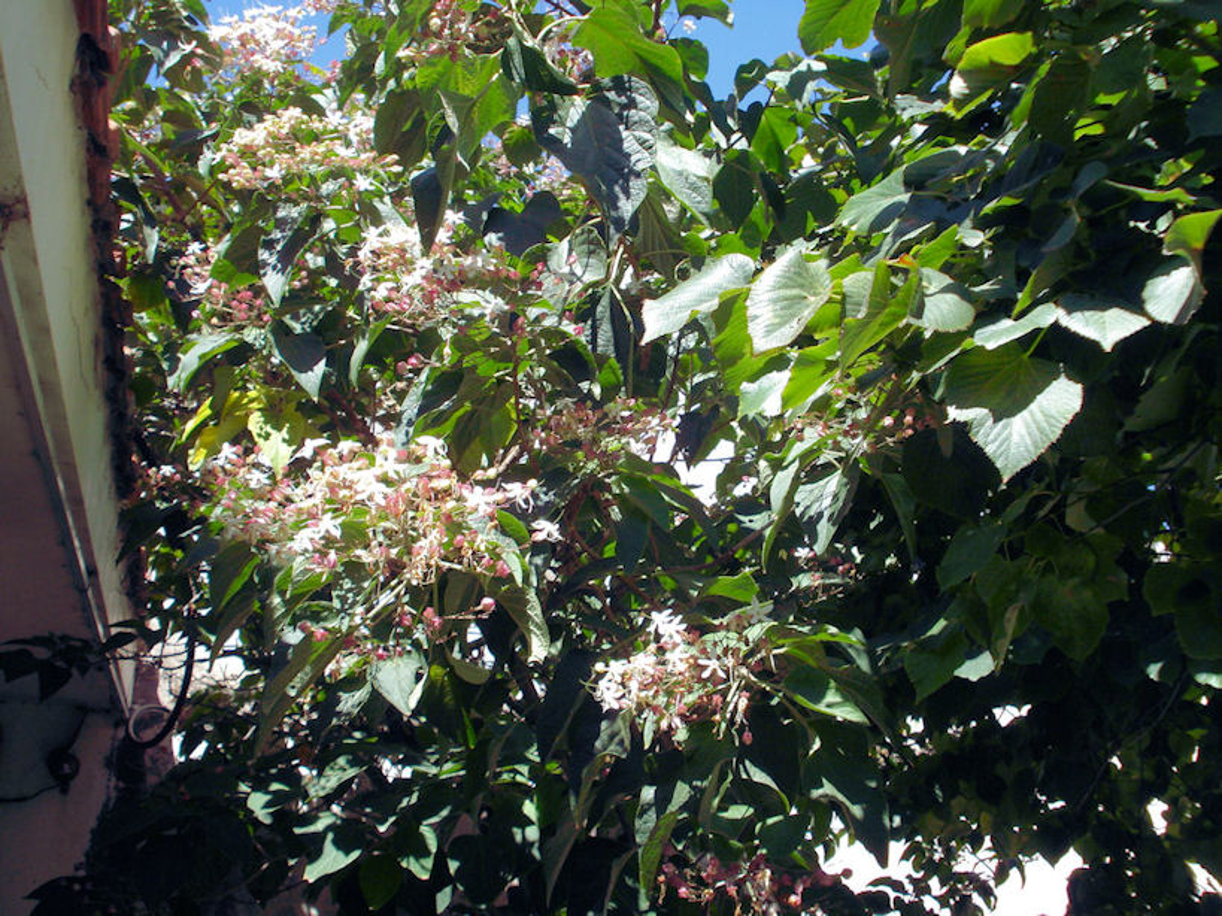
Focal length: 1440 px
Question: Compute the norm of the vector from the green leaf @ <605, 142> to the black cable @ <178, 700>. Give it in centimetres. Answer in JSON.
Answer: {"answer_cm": 91}

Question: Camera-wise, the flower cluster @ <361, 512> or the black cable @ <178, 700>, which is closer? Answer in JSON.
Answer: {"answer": "flower cluster"}

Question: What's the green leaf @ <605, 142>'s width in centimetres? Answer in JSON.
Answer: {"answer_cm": 9}

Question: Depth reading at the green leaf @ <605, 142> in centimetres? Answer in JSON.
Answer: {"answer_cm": 126}

